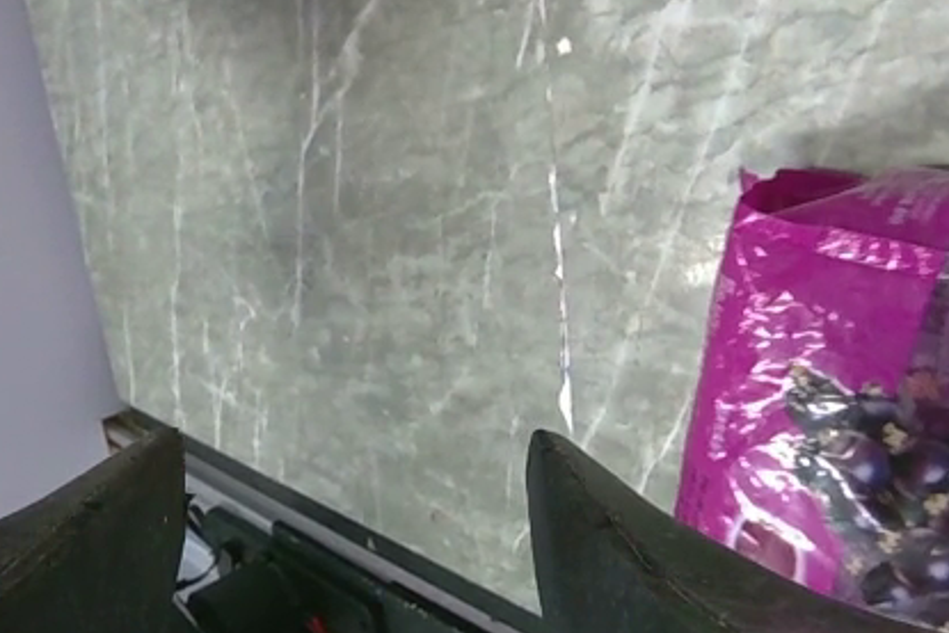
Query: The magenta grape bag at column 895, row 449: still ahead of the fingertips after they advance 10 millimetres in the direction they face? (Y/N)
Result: Y.
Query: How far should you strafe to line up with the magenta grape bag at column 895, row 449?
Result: Right by 118 millimetres.
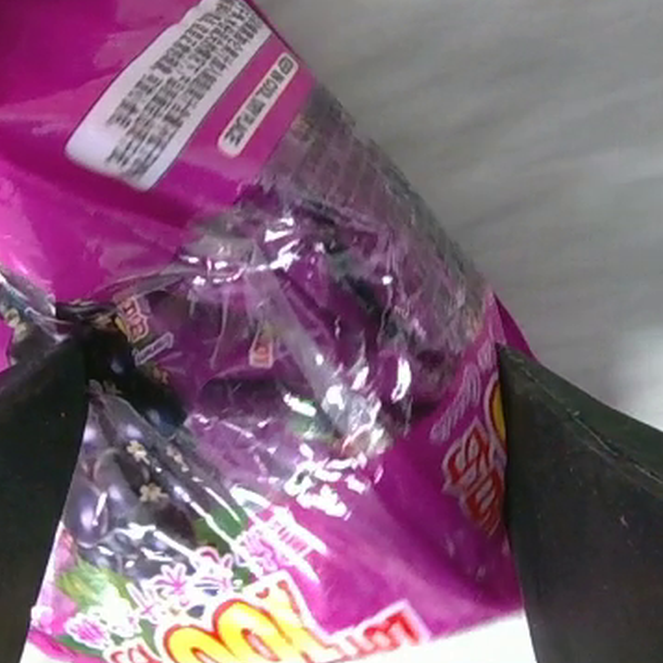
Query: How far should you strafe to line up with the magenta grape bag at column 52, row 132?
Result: Left by 35 millimetres.
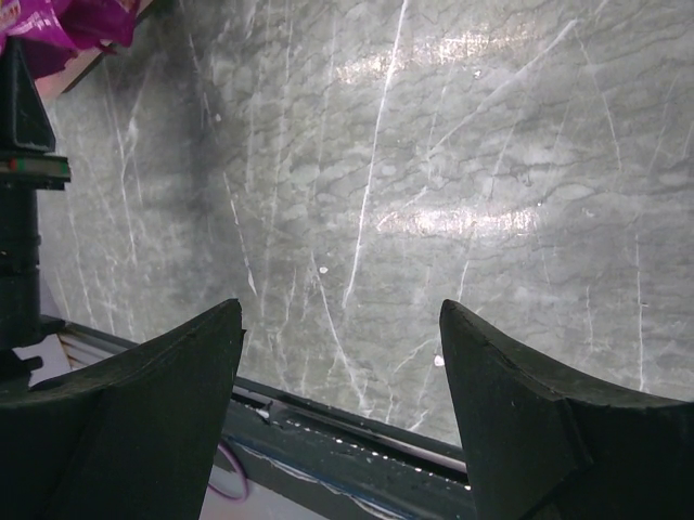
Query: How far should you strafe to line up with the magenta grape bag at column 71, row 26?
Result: Left by 152 millimetres.
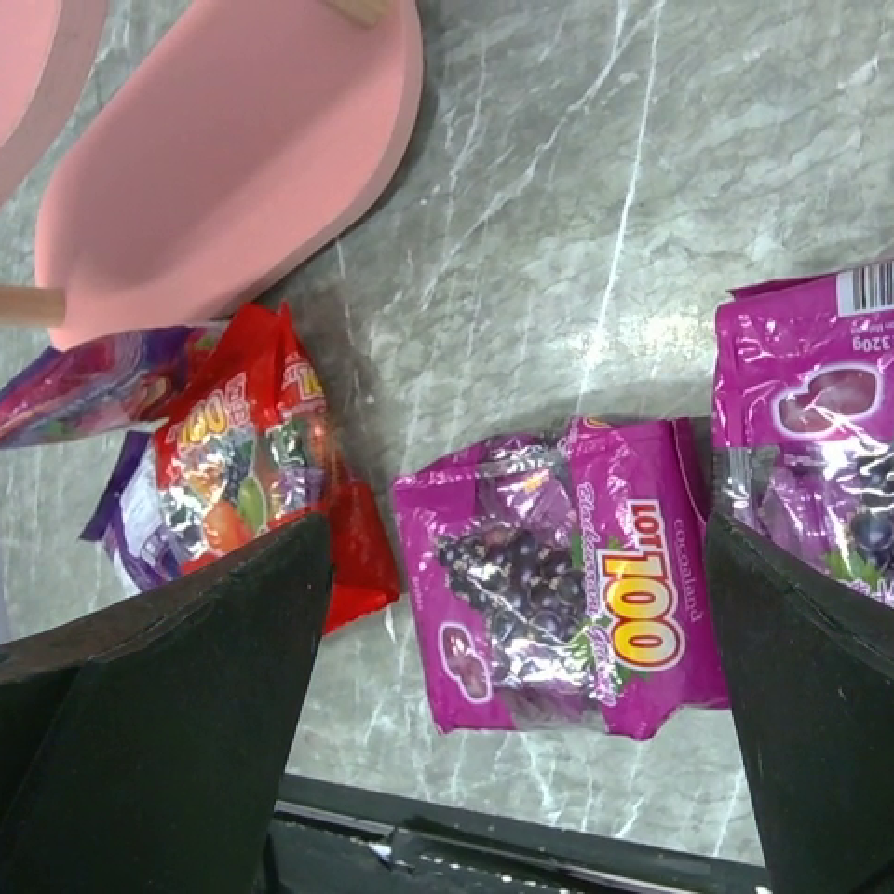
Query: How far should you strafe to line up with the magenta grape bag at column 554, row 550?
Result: Right by 10 millimetres.
